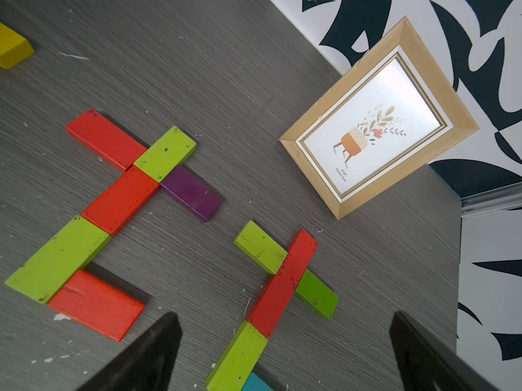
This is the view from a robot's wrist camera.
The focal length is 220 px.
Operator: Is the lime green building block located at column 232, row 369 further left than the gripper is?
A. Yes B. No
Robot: A
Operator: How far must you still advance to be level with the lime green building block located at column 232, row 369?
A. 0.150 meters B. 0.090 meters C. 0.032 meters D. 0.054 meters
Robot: D
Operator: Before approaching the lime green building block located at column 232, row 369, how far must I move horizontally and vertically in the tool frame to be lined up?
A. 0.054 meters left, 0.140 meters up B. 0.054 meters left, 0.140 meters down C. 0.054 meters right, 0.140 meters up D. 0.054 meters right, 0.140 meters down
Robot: B
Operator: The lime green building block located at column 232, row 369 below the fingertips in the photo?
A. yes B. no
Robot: A
